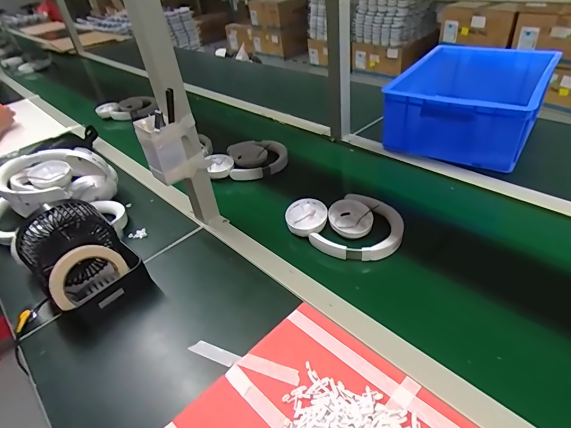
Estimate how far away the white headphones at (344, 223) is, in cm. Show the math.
Endpoints: (285, 220), (404, 229)
Actual size ≈ 22.1 cm
Apparent size = √((404 - 285)² + (229 - 220)²) = 119 px
Focal length ≈ 370 px
Distance = focal length × actual size / apparent size = 370 × 22.1 / 119 = 68.7 cm
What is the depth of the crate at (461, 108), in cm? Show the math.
Endpoints: (381, 90), (547, 90)
Actual size ≈ 41.2 cm
Apparent size = 547 - 381 = 166 px
Distance = focal length × actual size / apparent size = 370 × 41.2 / 166 = 91.8 cm
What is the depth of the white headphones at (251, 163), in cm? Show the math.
Endpoints: (207, 167), (288, 157)
Actual size ≈ 20.0 cm
Apparent size = √((288 - 207)² + (167 - 157)²) = 82 px
Distance = focal length × actual size / apparent size = 370 × 20.0 / 82 = 90.2 cm
